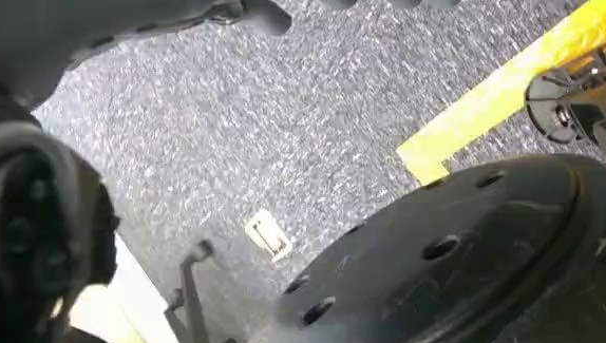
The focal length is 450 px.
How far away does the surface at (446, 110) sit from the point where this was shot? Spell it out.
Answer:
Nineteen inches.
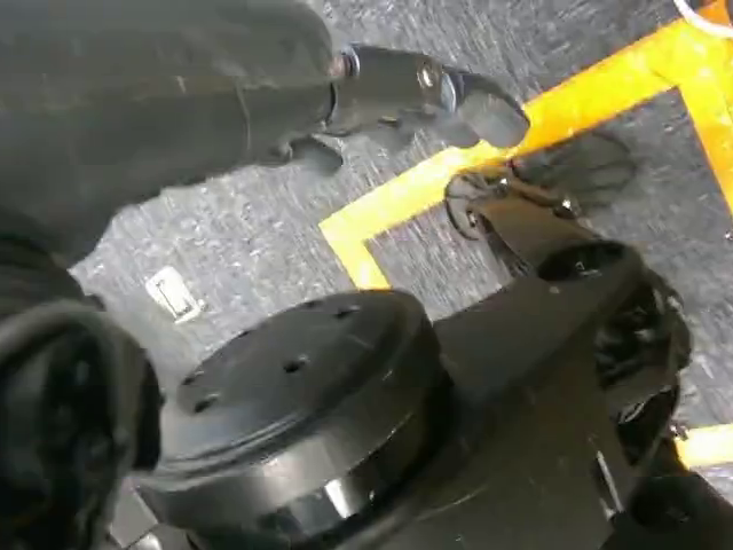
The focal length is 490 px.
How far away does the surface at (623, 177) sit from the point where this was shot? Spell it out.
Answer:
Seventeen inches.
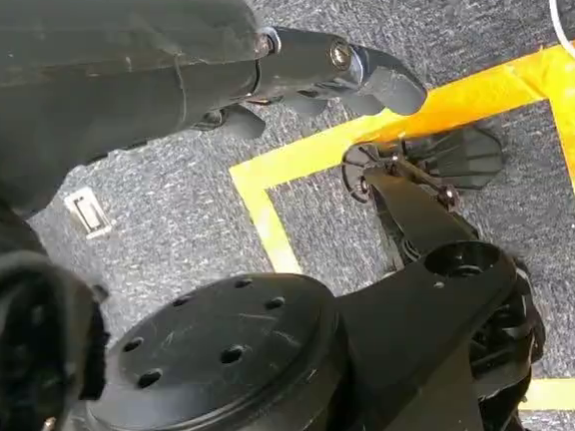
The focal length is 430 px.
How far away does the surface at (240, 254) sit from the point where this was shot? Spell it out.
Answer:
Twenty-five inches.
